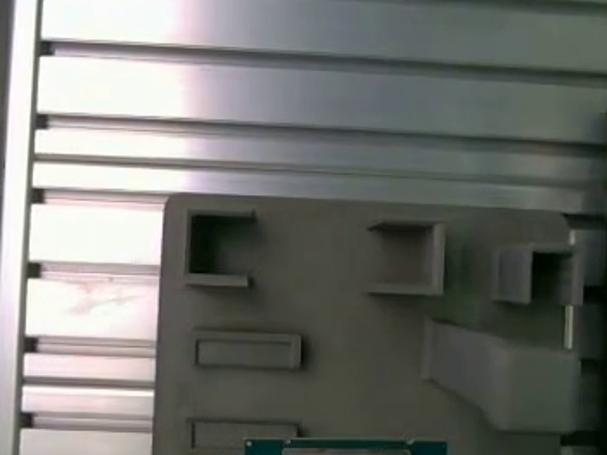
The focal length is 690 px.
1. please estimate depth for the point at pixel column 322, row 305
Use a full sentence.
The z-distance from the camera to the point at pixel column 322, row 305 is 36.3 cm.
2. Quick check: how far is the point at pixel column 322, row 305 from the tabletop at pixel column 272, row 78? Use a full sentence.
The estimated distance from the tabletop at pixel column 272, row 78 to the point at pixel column 322, row 305 is 12.5 cm.
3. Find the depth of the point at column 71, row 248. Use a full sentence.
The depth at the point at column 71, row 248 is 36.6 cm.
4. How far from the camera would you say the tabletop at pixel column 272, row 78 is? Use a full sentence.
The tabletop at pixel column 272, row 78 has a depth from the camera of 37.6 cm.
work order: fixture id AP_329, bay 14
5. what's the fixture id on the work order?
AP_329
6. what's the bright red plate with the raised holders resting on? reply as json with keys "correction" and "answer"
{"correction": "the plate is grey, not bright red", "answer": "a slotted metal surface"}
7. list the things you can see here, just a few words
slotted metal surface, grey plate with raised holders, edge of a green circuit board
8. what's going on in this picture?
a grey fixture with several raised holders sits on a grooved silver metal surface, with part of a green board showing at the bottom edge.
